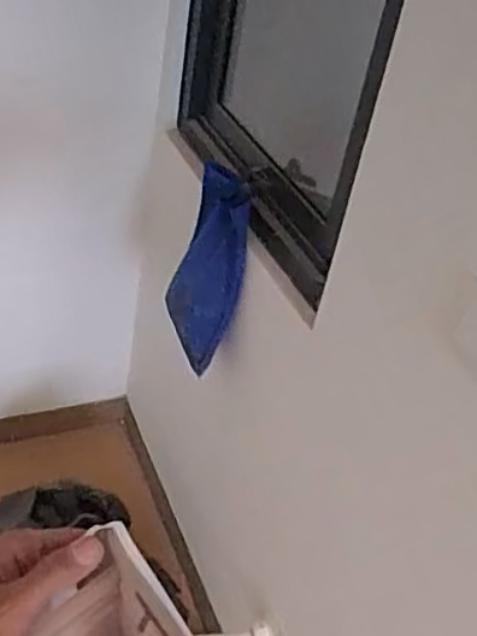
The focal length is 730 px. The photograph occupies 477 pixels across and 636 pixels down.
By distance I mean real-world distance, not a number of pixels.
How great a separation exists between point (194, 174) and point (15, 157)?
0.382 meters

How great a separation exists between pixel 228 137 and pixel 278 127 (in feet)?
0.368

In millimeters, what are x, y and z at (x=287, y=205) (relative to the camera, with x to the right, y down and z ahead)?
(76, -178, 1146)

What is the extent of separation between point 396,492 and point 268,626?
395 mm

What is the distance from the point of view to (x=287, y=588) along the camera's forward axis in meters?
1.285

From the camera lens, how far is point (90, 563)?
1.394 feet

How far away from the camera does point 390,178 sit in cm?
92.5

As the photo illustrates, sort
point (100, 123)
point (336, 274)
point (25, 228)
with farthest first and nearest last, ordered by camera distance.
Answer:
point (25, 228) > point (100, 123) > point (336, 274)

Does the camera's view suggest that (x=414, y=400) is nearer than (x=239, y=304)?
Yes

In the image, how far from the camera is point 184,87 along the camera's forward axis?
1452mm

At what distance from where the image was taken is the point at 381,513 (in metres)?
1.117

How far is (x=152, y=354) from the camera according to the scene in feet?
6.274

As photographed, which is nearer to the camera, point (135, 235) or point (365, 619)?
point (365, 619)

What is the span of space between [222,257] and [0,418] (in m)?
0.945

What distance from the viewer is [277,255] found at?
1.131 m

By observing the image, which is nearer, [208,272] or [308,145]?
[208,272]

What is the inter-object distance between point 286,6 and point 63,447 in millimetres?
1235

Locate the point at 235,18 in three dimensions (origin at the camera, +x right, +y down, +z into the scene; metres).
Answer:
(-0.005, -0.572, 1.368)

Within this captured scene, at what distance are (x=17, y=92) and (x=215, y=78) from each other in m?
0.384

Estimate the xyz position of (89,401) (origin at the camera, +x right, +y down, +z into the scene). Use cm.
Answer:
(-40.3, 22.4, 199.2)

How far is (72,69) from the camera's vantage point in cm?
131.3

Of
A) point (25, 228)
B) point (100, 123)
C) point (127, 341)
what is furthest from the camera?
point (127, 341)

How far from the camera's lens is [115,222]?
169.9 centimetres
